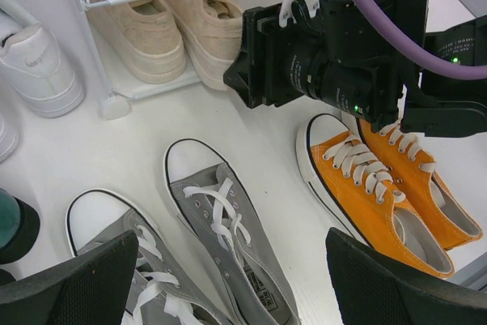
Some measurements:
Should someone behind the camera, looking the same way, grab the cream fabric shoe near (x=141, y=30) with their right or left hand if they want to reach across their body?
right
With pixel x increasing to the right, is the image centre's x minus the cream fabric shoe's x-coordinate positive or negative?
positive
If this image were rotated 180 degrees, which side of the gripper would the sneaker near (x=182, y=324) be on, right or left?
right
